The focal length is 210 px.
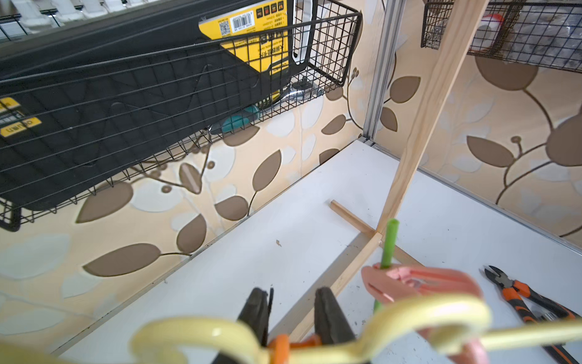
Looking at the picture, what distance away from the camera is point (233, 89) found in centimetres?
19.6

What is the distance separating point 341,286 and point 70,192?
15.14 inches

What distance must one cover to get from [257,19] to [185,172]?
0.30 m

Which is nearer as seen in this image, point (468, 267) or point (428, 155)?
point (468, 267)

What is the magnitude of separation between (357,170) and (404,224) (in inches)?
7.81

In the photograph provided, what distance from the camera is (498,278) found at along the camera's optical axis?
1.285ft

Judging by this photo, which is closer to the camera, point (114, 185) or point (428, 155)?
point (114, 185)

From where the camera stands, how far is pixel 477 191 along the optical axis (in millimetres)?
594

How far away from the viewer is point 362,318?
37.8 cm

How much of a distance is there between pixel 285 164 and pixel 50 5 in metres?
0.46

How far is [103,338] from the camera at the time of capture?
388mm

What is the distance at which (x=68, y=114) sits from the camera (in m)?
0.13

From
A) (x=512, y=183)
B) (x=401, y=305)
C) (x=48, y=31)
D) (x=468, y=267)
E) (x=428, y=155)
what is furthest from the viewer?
(x=428, y=155)

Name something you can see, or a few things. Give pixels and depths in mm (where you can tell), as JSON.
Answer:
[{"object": "pink plastic clip", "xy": [414, 282]}, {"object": "pale cream arched plastic hanger", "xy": [201, 327]}, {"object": "orange plastic clip", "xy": [280, 349], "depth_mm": 65}]

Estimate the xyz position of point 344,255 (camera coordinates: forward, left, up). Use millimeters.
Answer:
(457, -117, -150)

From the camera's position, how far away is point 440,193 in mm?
550

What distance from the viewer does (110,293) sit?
413 mm

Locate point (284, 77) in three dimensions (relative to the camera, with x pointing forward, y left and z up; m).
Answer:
(0.225, 0.007, 0.107)
